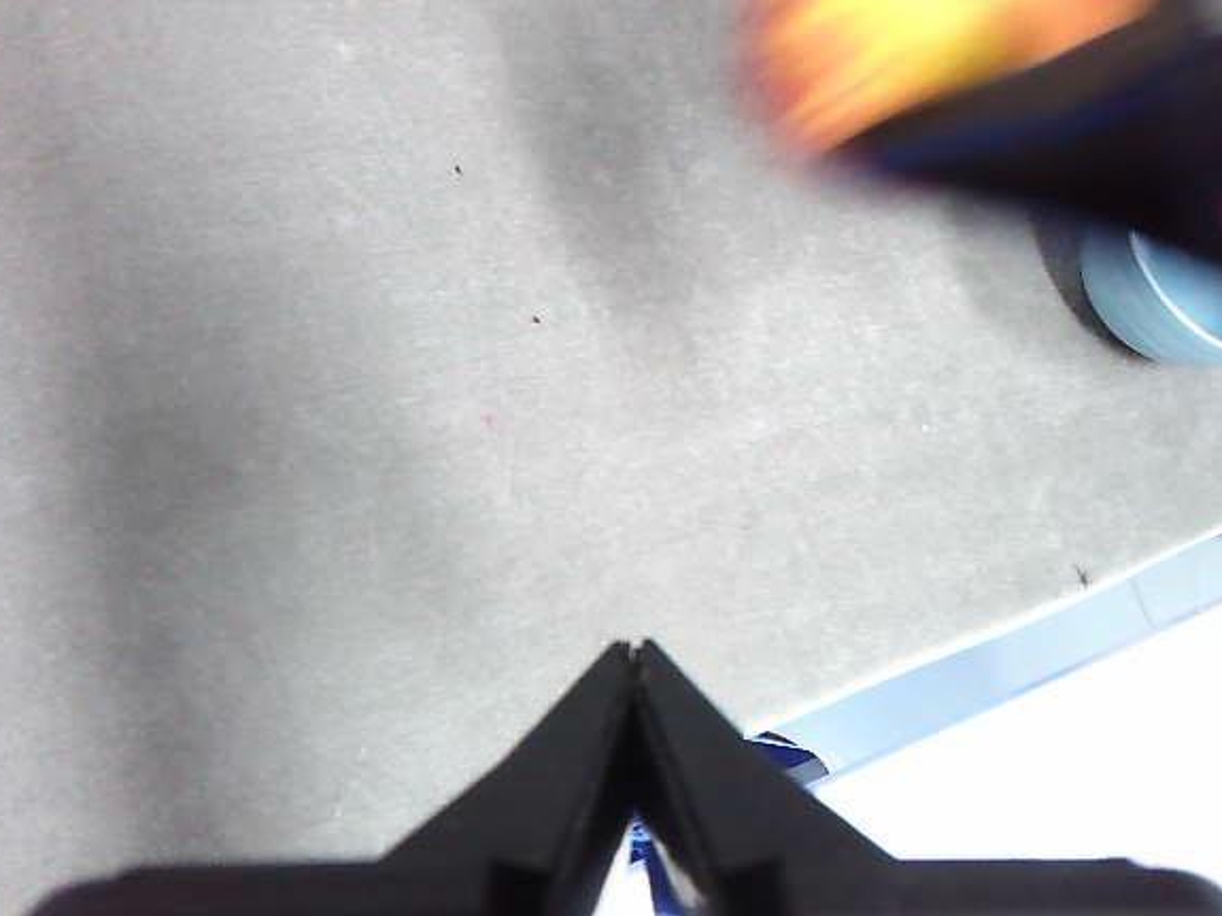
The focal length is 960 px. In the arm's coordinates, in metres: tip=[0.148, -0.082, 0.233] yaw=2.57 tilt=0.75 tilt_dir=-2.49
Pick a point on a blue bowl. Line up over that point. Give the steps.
Blue bowl: pixel (1172, 304)
Spot straight below the gripper: (437, 782)
Offset right in the picture ~ 0.312 m
Offset up in the picture ~ 0.205 m
Picture right, in the arm's axes = (cos(yaw), sin(yaw)) = (cos(2.57), sin(2.57)) = (-0.841, 0.541)
Picture up, in the arm's axes = (-sin(yaw), cos(yaw)) = (-0.541, -0.841)
Move = offset right * picture right + offset up * picture up = 0.312 * (-0.841, 0.541) + 0.205 * (-0.541, -0.841) = (-0.373, -0.004) m
Target = tip + move = (0.148, -0.082) + (-0.373, -0.004) = (-0.225, -0.086) m
Length of the move = sqrt((-0.373)**2 + (-0.004)**2) = 0.373 m
Lined up to begin with (within 0.02 m)? 0.373 >= 0.02, so no
